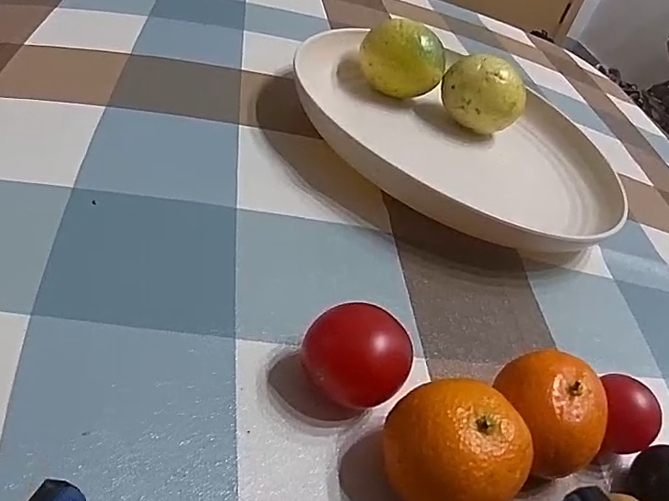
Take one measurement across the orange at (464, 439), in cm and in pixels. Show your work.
Actual size ≈ 3.9 cm
Edges: (404, 500), (505, 399)
Apparent size = √((505 − 404)² + (500 − 399)²) = 143 px
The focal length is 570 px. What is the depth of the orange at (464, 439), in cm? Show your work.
Distance from the camera = focal length × actual size / apparent size = 570 × 3.9 / 143 = 15.5 cm
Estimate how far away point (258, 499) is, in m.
0.15
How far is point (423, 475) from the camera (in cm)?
14.3
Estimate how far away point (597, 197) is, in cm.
30.4
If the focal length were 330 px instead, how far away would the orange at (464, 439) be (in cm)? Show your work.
Distance from the camera = focal length × actual size / apparent size = 330 × 3.9 / 143 = 9.0 cm
